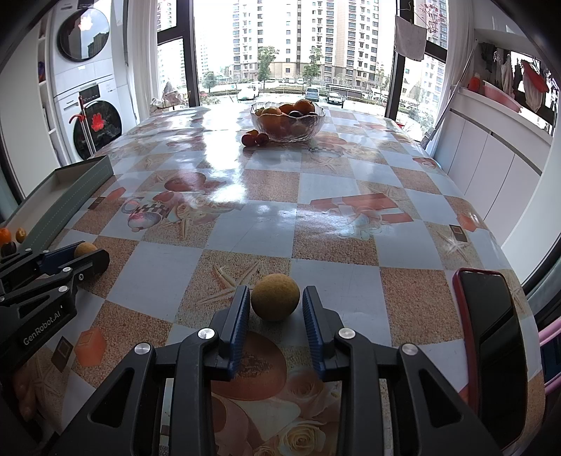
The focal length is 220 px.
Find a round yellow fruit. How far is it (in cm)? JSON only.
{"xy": [275, 296], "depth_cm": 10.7}
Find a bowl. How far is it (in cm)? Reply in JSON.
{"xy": [281, 127], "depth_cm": 29.1}
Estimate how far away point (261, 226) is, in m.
0.176
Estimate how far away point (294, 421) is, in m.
0.077
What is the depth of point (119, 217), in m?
0.189
